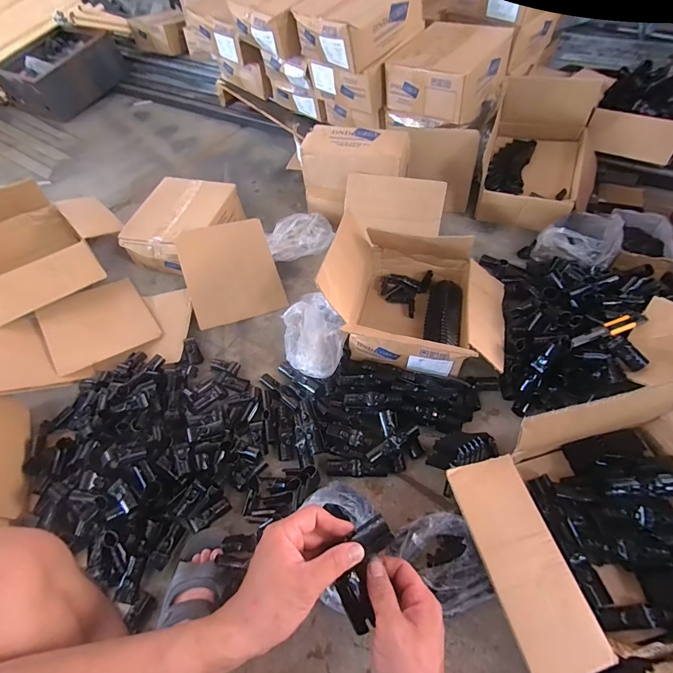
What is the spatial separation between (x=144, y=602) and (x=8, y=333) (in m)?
0.81

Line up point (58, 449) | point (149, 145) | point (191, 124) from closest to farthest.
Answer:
point (58, 449) → point (149, 145) → point (191, 124)

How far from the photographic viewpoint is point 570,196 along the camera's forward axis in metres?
1.19

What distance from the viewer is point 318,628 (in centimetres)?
67.0

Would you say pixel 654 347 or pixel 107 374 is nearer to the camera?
pixel 654 347

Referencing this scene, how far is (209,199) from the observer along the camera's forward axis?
1220mm

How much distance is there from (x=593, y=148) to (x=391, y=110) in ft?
2.52

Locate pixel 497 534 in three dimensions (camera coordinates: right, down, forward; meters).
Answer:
(0.259, 0.319, 0.603)

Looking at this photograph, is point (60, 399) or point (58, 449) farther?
point (60, 399)

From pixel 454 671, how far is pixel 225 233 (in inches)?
44.80

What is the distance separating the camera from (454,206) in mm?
1348

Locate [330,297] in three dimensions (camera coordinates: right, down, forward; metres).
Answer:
(-0.014, -0.089, 0.839)

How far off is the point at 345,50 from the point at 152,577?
1465 millimetres

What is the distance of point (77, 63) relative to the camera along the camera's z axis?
1.92 metres

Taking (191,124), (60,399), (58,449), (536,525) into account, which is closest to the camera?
(536,525)

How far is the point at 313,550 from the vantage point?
39.7 cm

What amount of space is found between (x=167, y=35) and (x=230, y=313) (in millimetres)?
2054

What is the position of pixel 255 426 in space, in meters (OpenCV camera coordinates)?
(-0.186, 0.207, 0.861)

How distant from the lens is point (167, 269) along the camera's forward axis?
1182 millimetres

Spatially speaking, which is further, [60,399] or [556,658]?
[60,399]

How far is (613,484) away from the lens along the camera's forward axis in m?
0.68

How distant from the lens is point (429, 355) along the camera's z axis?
0.84m

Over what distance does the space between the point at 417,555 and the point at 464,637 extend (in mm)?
143
